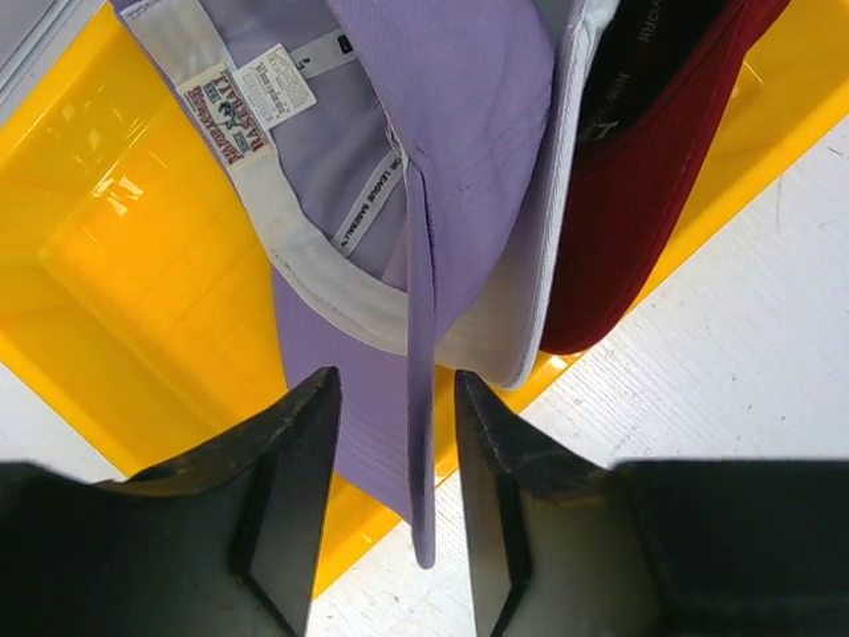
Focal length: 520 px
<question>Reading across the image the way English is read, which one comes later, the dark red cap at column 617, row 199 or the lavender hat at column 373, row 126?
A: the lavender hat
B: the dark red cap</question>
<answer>B</answer>
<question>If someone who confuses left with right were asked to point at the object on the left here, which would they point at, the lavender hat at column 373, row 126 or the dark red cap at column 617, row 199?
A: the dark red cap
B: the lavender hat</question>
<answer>A</answer>
